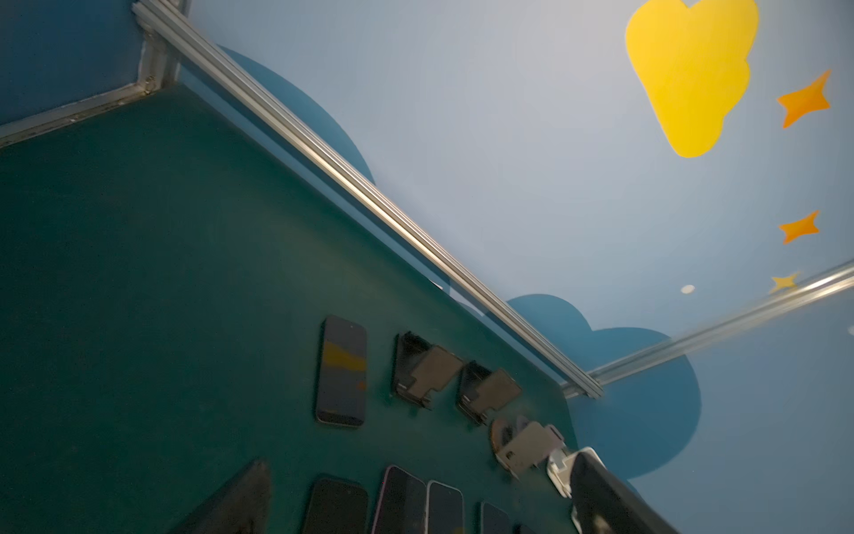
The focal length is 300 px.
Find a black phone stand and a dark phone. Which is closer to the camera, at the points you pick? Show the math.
Black phone stand: at (428, 366), depth ≈ 44.4 cm
Dark phone: at (398, 518), depth ≈ 36.4 cm
Comparison: 36.4 < 44.4
Closer to the camera: dark phone
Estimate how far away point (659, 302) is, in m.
0.696
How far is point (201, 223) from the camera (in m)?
0.378
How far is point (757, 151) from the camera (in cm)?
48.1
